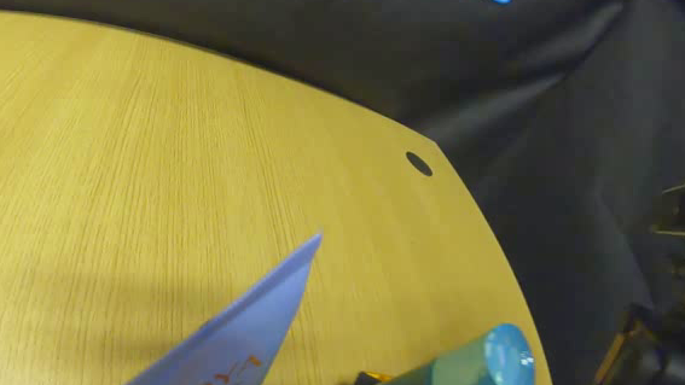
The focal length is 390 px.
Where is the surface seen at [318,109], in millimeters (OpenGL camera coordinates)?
(-27, 130, -528)

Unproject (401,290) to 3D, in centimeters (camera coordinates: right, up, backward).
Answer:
(5.8, -9.6, -34.4)

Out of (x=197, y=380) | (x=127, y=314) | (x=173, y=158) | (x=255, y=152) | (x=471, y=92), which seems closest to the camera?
(x=197, y=380)

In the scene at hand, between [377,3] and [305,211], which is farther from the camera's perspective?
[377,3]

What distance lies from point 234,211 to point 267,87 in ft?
0.895

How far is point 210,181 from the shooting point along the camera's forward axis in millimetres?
293

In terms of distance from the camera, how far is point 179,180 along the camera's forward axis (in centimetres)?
27.3

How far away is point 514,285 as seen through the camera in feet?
1.757

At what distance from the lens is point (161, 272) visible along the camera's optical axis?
8.11 inches

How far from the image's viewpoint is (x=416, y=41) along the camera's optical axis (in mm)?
566

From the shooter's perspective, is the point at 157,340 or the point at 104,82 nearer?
the point at 157,340

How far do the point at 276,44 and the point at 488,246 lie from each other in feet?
1.461

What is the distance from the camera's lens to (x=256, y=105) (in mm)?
436

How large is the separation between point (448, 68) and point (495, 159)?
0.252 metres

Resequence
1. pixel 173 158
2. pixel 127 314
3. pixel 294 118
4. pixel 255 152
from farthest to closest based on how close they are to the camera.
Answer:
pixel 294 118
pixel 255 152
pixel 173 158
pixel 127 314

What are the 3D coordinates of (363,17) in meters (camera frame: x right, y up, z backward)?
(0.055, 0.288, -0.522)

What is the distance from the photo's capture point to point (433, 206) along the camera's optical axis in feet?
1.698

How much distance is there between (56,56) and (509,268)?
0.677 metres

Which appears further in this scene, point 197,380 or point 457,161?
point 457,161

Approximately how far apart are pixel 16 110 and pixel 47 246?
0.160 m

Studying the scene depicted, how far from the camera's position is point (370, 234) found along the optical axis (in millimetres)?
373

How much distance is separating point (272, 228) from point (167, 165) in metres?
0.100

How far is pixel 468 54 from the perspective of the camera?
0.608 metres
